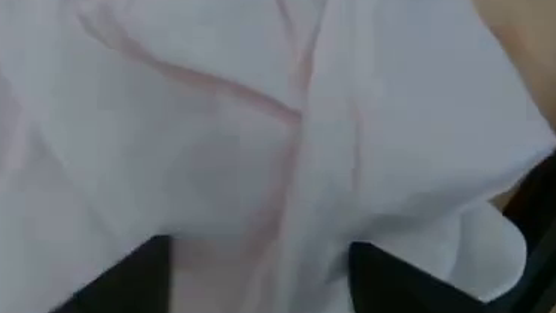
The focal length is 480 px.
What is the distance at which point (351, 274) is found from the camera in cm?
10.8

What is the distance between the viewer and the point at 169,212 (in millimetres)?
113

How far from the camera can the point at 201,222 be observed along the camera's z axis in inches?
4.49

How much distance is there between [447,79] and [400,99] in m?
0.02

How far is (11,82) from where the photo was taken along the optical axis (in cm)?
11.1

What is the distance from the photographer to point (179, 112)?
0.372 ft

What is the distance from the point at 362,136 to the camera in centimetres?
11.6

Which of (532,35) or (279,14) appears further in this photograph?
(532,35)

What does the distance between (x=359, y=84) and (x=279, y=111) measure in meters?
0.02

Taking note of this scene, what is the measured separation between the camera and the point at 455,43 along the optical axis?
13.4 centimetres

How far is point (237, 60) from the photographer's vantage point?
0.371ft

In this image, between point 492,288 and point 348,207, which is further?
point 492,288

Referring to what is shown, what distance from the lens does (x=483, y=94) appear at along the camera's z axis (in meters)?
0.13

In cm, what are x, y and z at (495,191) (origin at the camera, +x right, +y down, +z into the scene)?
(5.3, 0.9, 12.7)

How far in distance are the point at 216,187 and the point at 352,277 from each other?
37 mm

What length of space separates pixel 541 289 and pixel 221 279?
0.11 metres

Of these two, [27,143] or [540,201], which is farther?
[540,201]

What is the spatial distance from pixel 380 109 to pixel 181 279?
6.3 centimetres

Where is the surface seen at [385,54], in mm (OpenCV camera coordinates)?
(25, -24, 121)

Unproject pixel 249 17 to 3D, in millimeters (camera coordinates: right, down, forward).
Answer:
(-7, -32, 114)

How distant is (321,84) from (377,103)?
0.046 ft
